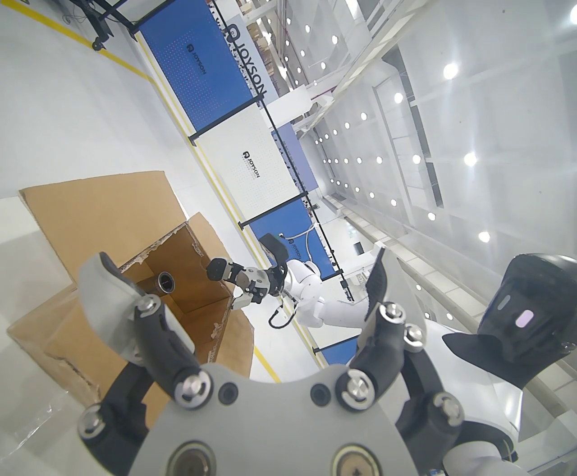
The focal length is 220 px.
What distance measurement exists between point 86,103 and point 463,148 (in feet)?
20.014

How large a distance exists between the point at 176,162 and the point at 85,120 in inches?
39.97

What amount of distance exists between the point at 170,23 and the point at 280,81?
5056mm

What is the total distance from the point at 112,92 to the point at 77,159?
987 mm

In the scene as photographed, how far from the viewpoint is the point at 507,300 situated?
402 millimetres

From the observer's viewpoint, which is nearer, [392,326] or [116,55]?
[392,326]

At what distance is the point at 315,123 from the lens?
7955mm

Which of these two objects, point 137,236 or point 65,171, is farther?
point 65,171

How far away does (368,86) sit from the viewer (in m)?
5.945

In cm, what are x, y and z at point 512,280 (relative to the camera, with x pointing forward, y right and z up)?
(39.9, 47.5, -7.7)

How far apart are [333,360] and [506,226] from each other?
14.540ft

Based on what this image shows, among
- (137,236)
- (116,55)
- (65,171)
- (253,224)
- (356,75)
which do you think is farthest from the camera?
(356,75)

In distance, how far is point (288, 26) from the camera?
665.6cm

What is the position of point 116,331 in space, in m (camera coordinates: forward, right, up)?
(0.075, -0.058, -0.032)

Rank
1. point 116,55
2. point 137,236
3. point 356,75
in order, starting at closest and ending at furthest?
point 137,236
point 116,55
point 356,75

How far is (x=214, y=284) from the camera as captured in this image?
569 millimetres

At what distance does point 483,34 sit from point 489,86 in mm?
829

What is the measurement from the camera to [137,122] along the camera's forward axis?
1.889 meters

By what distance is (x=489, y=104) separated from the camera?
3519 millimetres

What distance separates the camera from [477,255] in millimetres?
4970

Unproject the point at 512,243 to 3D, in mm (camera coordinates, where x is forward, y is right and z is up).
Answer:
(4075, 4831, -31)

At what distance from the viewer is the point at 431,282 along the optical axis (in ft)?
19.286

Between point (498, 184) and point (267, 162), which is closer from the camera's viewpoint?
point (267, 162)
